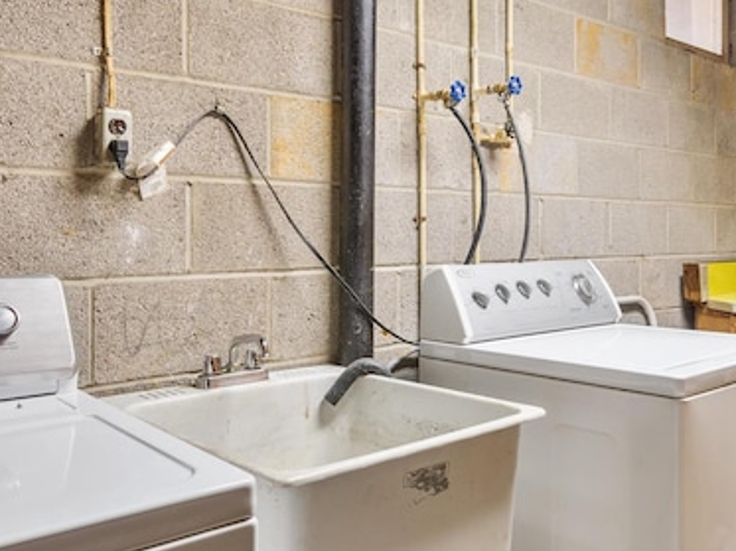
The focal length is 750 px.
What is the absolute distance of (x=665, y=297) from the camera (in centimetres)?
269

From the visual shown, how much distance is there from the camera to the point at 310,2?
5.45 ft

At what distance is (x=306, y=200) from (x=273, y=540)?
85cm

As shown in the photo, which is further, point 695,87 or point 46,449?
point 695,87

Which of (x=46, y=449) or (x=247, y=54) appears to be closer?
(x=46, y=449)

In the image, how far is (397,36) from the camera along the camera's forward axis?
1.85 m

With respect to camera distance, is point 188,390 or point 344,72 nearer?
point 188,390

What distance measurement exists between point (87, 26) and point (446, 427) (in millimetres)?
976

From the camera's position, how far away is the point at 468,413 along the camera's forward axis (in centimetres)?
134

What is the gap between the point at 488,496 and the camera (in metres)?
1.19

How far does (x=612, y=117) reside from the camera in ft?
8.11

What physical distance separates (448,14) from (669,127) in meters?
1.17

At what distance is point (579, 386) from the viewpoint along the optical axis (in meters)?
1.45

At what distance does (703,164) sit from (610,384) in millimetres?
1814

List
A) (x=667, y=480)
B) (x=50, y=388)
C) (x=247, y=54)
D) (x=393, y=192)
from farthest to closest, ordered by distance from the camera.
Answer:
(x=393, y=192), (x=247, y=54), (x=667, y=480), (x=50, y=388)

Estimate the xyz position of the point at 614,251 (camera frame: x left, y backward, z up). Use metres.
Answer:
(-0.82, -2.49, 0.08)

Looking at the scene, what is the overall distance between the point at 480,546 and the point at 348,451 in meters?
0.42

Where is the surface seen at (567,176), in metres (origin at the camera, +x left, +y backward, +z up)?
(-0.62, -2.32, 0.31)

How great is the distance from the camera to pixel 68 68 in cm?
133

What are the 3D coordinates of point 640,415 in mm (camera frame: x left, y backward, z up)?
(-485, -1357, -248)

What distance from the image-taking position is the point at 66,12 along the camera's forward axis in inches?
51.8

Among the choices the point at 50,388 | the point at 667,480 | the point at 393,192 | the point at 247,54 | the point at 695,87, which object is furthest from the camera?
the point at 695,87

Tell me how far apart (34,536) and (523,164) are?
5.76 ft
